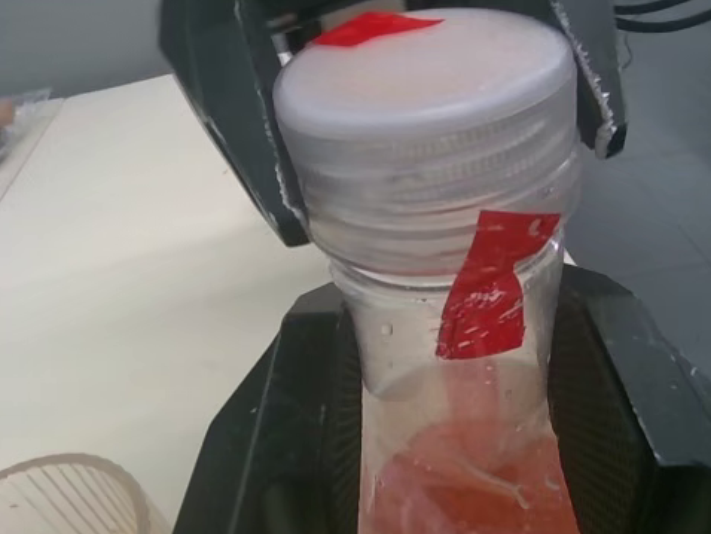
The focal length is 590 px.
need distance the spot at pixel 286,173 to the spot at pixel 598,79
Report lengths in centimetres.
Roughly 4.0 cm
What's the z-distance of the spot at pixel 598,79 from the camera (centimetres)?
Roughly 6.8 cm
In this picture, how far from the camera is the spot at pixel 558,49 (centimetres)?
Roughly 6.4 cm
